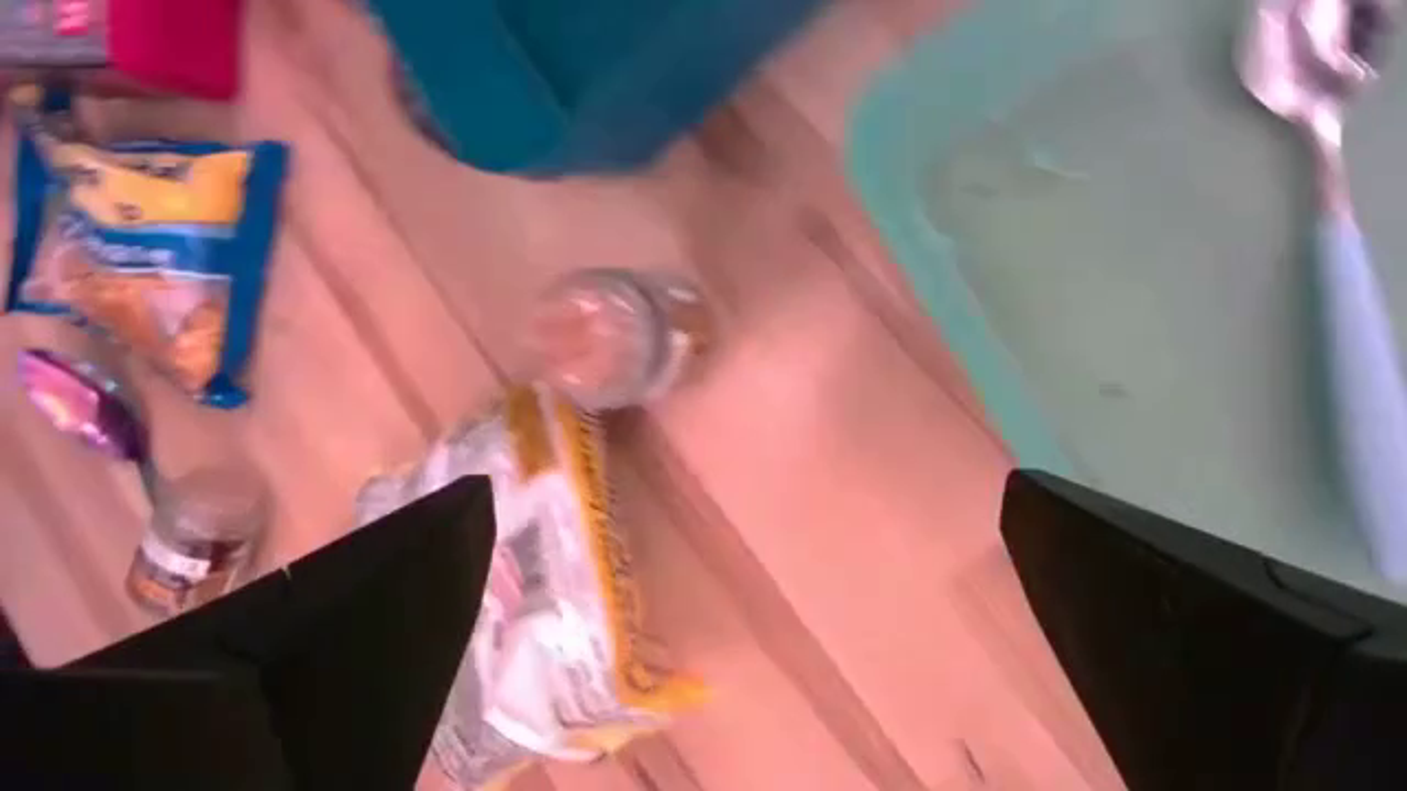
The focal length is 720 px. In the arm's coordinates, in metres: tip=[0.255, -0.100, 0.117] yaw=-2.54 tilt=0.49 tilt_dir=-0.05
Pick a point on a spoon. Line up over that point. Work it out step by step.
Spoon: at (1311, 47)
Where the gripper would land: (890, 425)
Gap right in the picture ≈ 0.097 m
Gap up in the picture ≈ 0.096 m
Picture right, in the arm's axes = (cos(yaw), sin(yaw)) = (cos(-2.54), sin(-2.54)) = (-0.824, -0.566)
Picture up, in the arm's axes = (-sin(yaw), cos(yaw)) = (0.566, -0.824)
Move = gap right × picture right + gap up × picture up = 0.097 × (-0.824, -0.566) + 0.096 × (0.566, -0.824) = (-0.026, -0.134) m
Goal = tip + move = (0.255, -0.100) + (-0.026, -0.134) = (0.229, -0.234) m
Length of the move = √((-0.026)² + (-0.134)²) = 0.136 m
Lined up before moving (within 0.02 m)? 0.136 ≥ 0.02, so no
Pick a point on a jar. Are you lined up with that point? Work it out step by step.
Jar: at (207, 504)
Where the gripper would land: (890, 425)
Gap right in the picture ≈ -0.277 m
Gap up in the picture ≈ -0.043 m
Picture right, in the arm's axes = (cos(yaw), sin(yaw)) = (cos(-2.54), sin(-2.54)) = (-0.824, -0.566)
Picture up, in the arm's axes = (-sin(yaw), cos(yaw)) = (0.566, -0.824)
Move = gap right × picture right + gap up × picture up = -0.277 × (-0.824, -0.566) + (-0.043) × (0.566, -0.824) = (0.204, 0.192) m
Goal = tip + move = (0.255, -0.100) + (0.204, 0.192) = (0.459, 0.092) m
Length of the move = √(0.204² + 0.192²) = 0.280 m
Lined up (within 0.02 m)? 0.280 ≥ 0.02, so no
